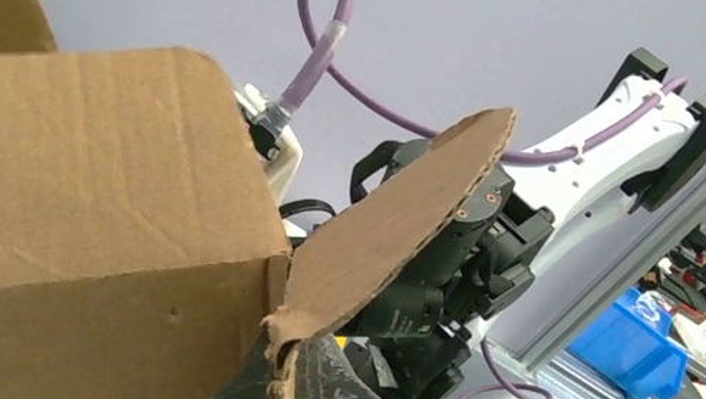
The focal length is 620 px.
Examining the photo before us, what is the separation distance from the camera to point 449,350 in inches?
20.53

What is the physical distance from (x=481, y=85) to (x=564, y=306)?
332 millimetres

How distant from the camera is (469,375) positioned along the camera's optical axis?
79.8 cm

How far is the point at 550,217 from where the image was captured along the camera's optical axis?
0.402 metres

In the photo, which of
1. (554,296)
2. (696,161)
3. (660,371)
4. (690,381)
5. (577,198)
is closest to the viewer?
(577,198)

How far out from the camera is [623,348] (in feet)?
3.339

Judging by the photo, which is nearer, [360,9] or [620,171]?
[620,171]

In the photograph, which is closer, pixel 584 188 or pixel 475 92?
pixel 584 188

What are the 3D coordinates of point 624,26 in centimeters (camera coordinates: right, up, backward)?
(31.0, 19.6, -75.1)

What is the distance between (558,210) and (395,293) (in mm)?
140

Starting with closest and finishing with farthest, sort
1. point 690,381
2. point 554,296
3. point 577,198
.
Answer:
point 577,198, point 554,296, point 690,381

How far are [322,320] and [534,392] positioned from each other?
0.839 meters

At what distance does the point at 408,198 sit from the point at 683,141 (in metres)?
0.445

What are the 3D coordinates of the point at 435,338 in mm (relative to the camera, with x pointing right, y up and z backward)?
(70, -120, -527)

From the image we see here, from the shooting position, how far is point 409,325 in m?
0.361

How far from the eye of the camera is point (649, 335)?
1.002m

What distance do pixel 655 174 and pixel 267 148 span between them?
364 mm

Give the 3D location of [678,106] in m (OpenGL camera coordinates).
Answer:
(0.240, 0.067, -0.483)

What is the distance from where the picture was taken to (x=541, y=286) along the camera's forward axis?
869mm

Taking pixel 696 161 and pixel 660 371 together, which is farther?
pixel 660 371

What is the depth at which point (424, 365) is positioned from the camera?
527 millimetres

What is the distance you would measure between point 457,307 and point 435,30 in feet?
1.564

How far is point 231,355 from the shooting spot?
126 mm
